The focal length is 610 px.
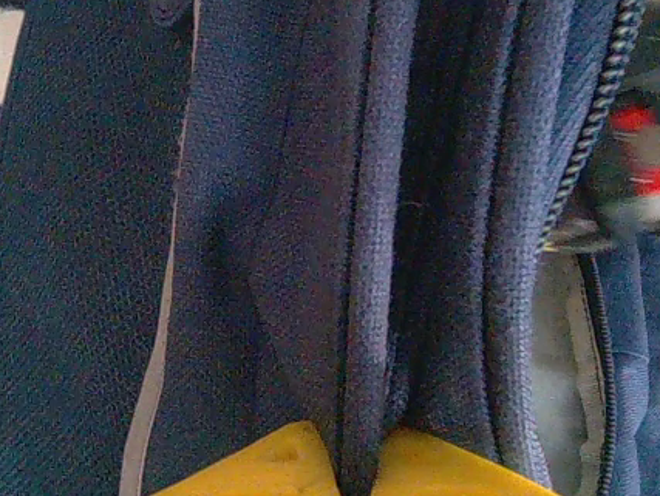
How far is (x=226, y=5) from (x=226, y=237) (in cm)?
4.3

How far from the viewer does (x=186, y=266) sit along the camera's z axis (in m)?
0.123

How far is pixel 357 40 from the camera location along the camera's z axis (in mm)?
73

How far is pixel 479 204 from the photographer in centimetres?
7.9

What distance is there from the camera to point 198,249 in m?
0.121

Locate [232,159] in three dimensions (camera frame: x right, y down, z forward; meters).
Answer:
(-0.018, -0.017, 0.115)

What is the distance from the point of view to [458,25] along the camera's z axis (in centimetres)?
7.9

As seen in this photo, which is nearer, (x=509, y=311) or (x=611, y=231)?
(x=509, y=311)

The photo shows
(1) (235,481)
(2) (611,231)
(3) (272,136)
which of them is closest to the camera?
(1) (235,481)

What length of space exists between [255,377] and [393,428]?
1.63 inches

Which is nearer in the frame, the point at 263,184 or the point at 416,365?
the point at 416,365

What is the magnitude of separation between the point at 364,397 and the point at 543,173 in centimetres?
3.6

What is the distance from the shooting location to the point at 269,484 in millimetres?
73

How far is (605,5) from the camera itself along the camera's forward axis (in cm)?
7.6

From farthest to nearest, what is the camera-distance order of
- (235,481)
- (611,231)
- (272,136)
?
(611,231)
(272,136)
(235,481)

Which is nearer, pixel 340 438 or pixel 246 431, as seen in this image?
pixel 340 438

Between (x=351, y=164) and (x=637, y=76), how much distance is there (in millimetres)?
109

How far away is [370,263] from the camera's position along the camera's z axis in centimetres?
7.5

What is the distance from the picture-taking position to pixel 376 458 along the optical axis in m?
0.079

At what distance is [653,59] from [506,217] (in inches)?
3.92

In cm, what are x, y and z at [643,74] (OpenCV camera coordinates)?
(7.7, -4.3, 14.8)

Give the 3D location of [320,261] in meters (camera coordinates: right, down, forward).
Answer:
(-0.001, 0.002, 0.085)
